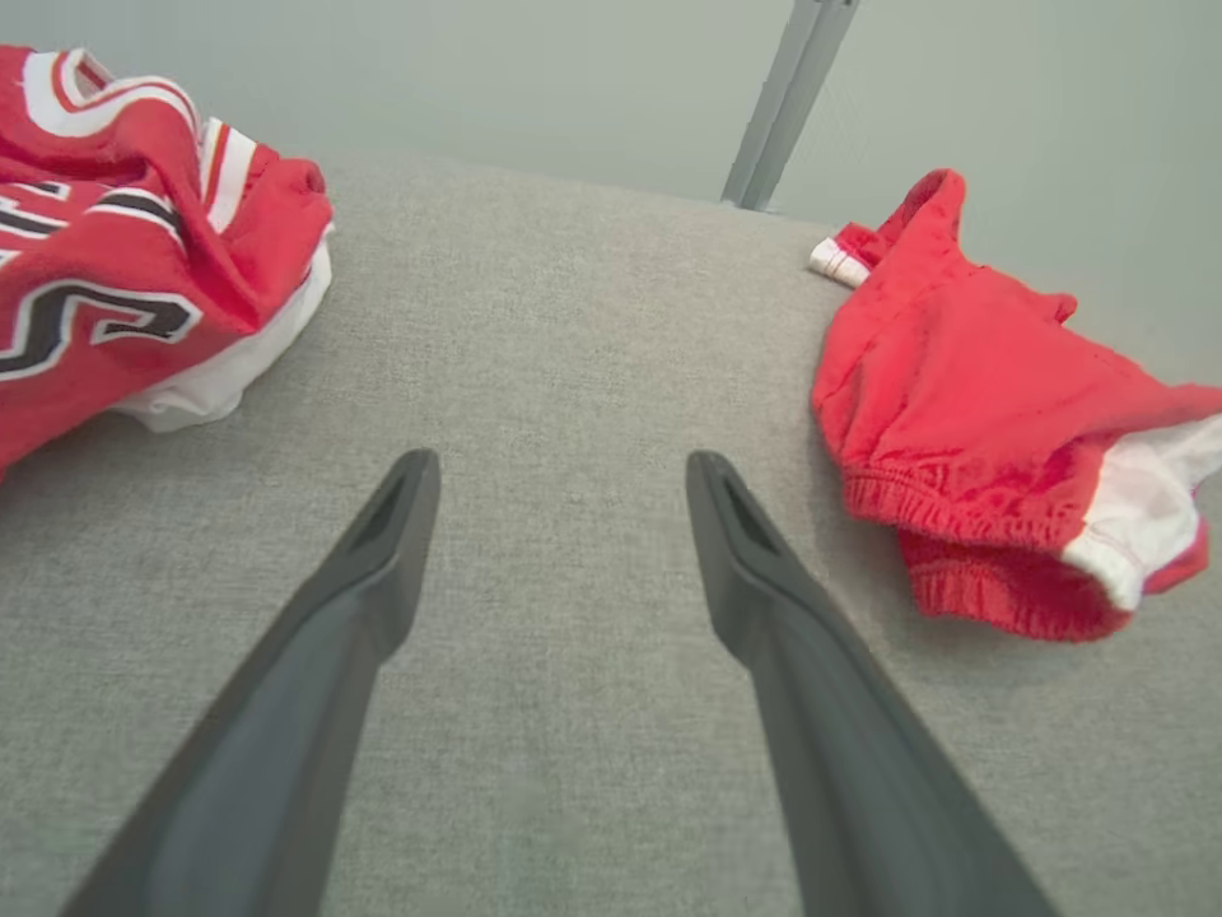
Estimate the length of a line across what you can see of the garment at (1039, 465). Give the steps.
Actual span ≈ 17.0 cm
Edges: (837, 317), (1190, 575)
Apparent span = sqrt((1190 - 837)^2 + (575 - 317)^2) = 437 px
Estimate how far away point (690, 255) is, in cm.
36.1
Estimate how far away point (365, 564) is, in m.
0.080
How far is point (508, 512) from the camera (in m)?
0.212
